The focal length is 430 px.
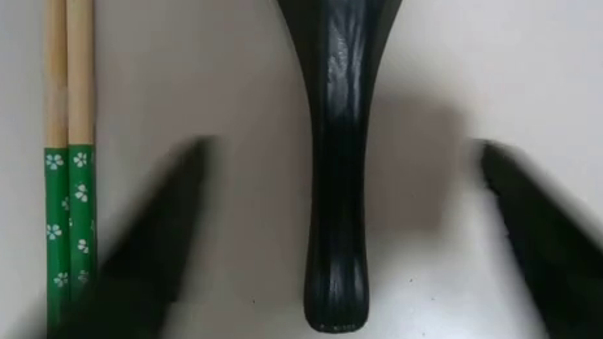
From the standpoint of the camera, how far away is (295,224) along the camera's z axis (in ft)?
0.531

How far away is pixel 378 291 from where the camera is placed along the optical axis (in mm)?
165

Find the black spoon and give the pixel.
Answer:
(337, 122)

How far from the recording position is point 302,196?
160 mm

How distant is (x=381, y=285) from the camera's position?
164 mm

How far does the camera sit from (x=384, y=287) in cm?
16.4

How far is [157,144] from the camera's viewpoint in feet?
0.512

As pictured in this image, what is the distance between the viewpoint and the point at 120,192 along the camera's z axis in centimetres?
16.1
